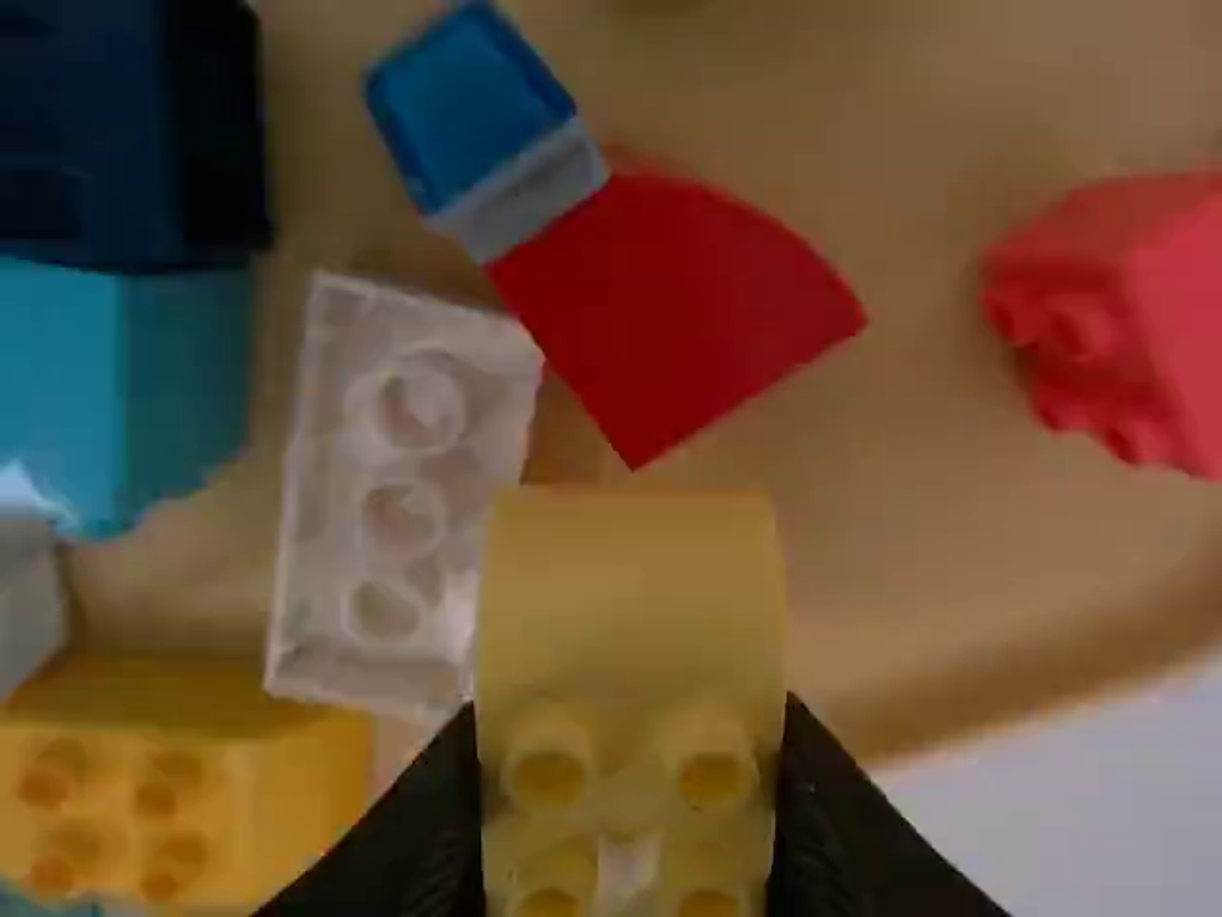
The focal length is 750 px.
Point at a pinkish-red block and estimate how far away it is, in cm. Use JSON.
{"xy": [1127, 325], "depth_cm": 8.3}
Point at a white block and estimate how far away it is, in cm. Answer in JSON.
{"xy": [405, 488], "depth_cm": 9.9}
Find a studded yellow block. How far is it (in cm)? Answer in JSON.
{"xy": [182, 784], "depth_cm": 10.7}
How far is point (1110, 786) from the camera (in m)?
0.137
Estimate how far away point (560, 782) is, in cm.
7.3
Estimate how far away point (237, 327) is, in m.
0.102
